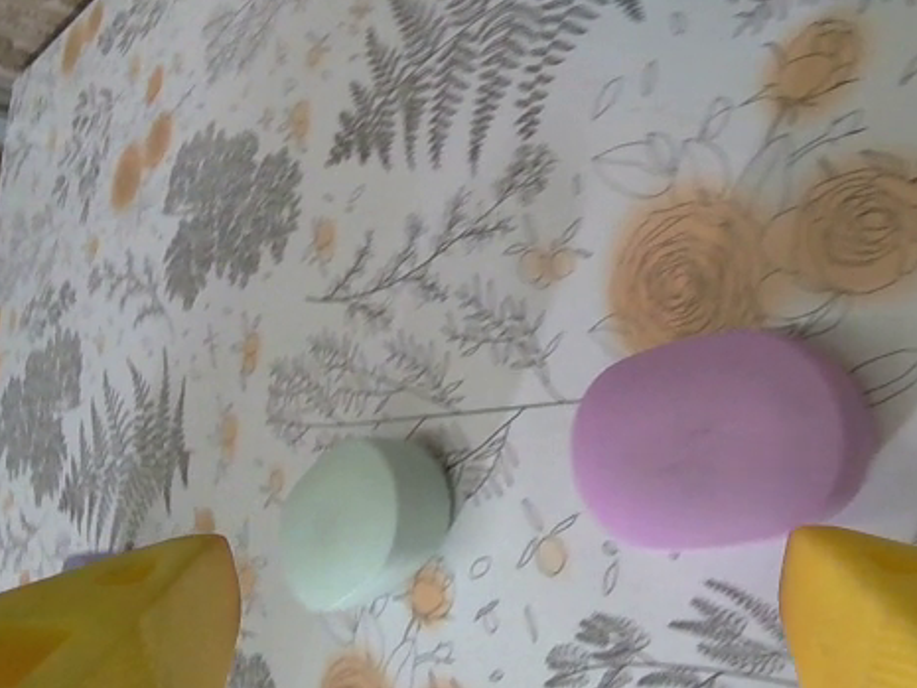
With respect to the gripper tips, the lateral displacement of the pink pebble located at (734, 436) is 1.7 in to the right.
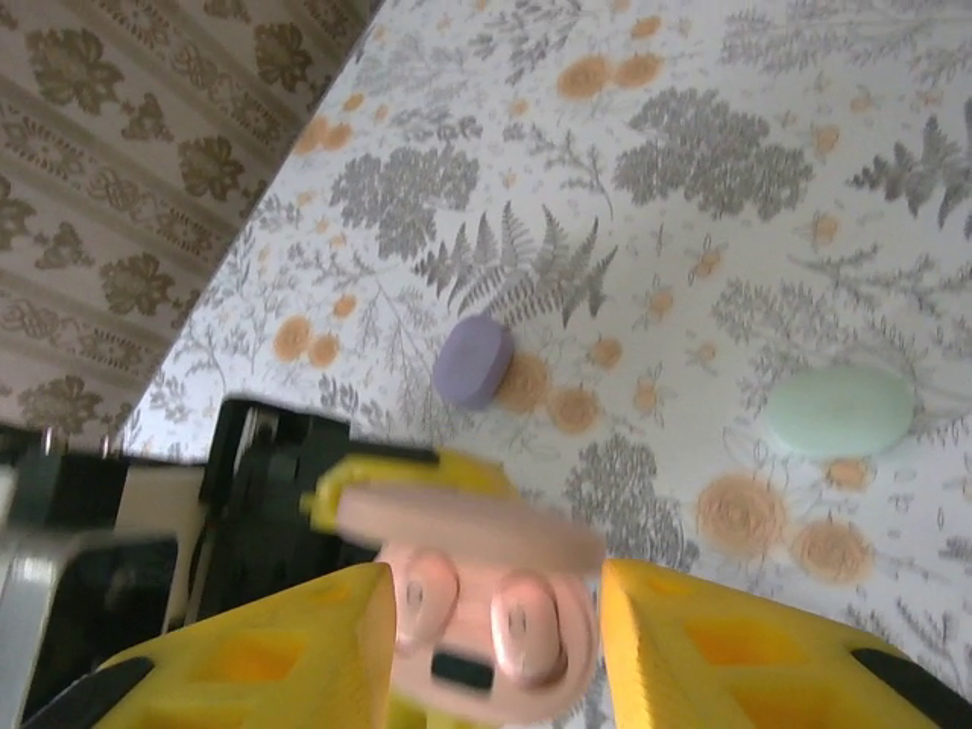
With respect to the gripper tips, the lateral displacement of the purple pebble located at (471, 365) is 0.4 in to the left.
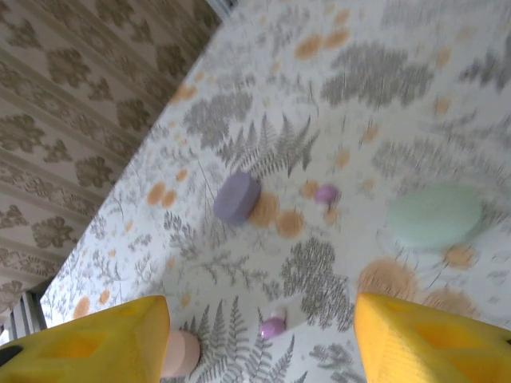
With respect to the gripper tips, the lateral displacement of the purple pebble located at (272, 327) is 0.5 in to the right.
